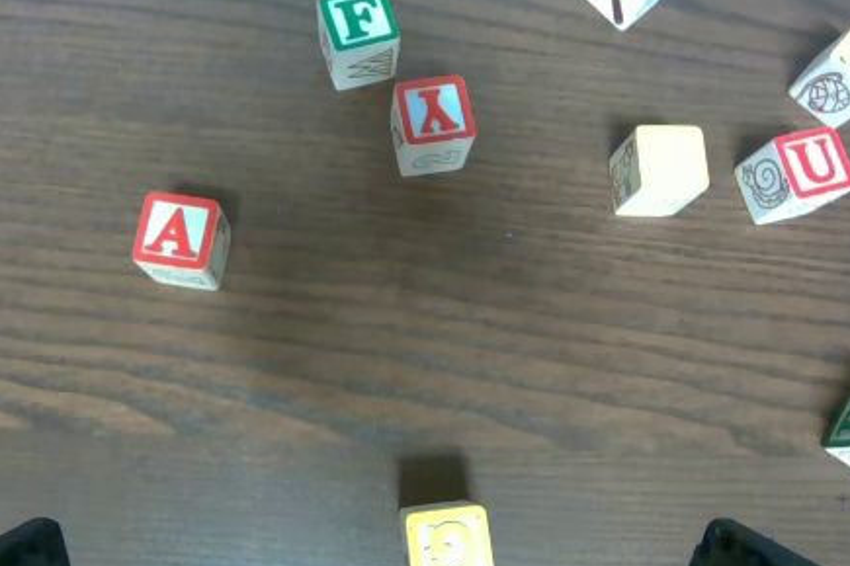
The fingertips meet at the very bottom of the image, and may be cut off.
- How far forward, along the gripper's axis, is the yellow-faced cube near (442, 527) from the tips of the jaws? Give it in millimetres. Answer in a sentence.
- In the gripper's forward direction, the gap from the tips to the yellow-faced cube near (442, 527) measures 107 mm.
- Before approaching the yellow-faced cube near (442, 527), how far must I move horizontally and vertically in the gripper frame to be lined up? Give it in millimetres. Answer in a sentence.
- The sideways and vertical offset from the gripper's axis to the yellow-faced cube near (442, 527) is 25 mm to the right and 95 mm down.
